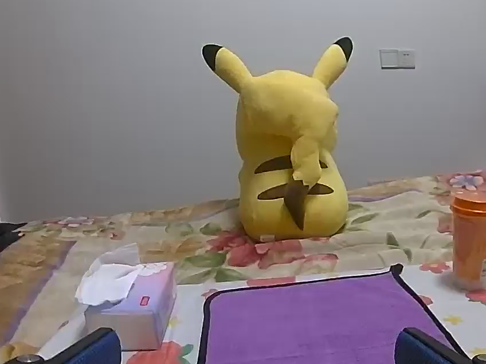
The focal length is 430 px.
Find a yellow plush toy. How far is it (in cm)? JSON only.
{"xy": [293, 189], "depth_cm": 82.4}
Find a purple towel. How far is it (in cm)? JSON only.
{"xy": [302, 341], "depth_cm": 48.7}
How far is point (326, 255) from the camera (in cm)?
78.6
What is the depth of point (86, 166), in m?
1.816
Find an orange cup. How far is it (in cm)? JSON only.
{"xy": [478, 212], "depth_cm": 53.1}
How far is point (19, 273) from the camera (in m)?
0.731
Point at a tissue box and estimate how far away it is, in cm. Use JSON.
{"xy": [140, 318], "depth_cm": 48.1}
